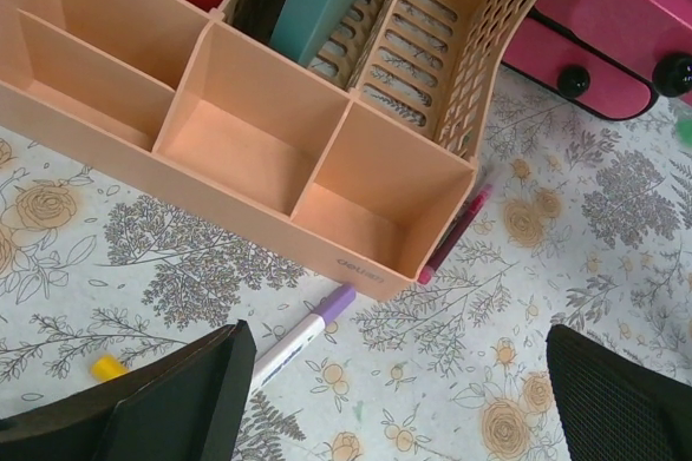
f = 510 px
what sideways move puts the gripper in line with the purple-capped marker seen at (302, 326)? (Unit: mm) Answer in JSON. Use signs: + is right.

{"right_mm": -58}

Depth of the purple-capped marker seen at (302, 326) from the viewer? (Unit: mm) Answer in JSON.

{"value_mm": 302}

